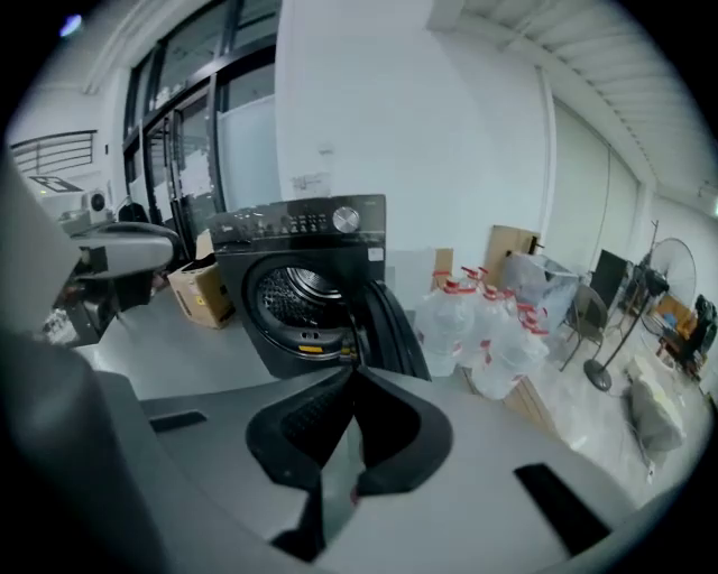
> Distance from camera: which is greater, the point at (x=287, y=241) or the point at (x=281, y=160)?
point at (x=281, y=160)
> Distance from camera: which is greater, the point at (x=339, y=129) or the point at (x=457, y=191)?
point at (x=457, y=191)
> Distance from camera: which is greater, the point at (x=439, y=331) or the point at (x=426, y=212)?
point at (x=426, y=212)
